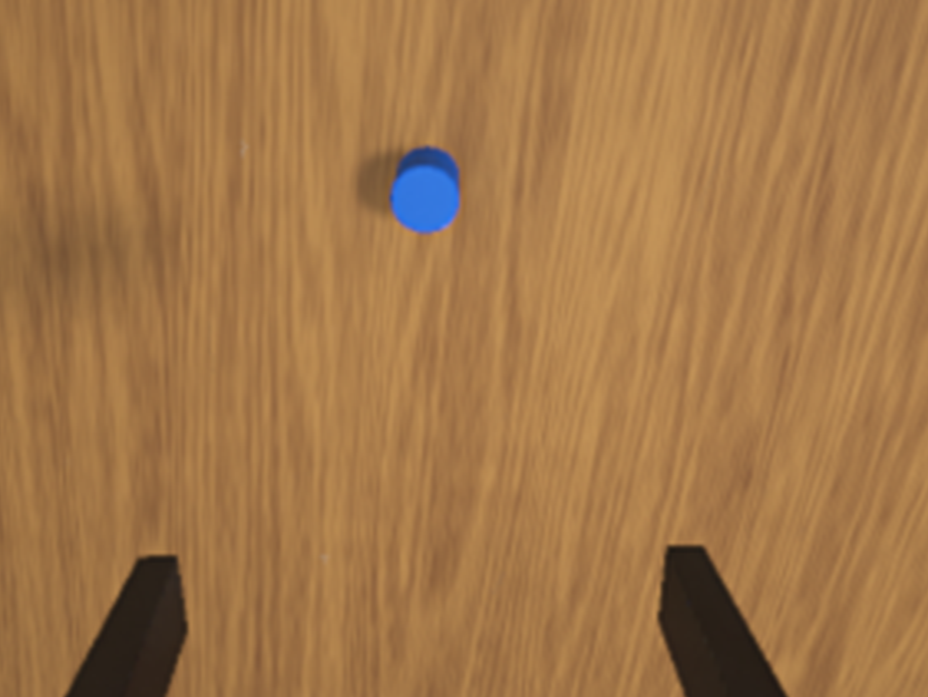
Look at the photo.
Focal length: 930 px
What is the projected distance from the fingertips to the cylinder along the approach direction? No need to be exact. approx. 252 millimetres
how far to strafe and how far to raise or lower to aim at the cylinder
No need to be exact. right: 2 millimetres, up: 3 millimetres
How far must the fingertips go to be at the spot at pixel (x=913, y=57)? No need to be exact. approx. 352 millimetres
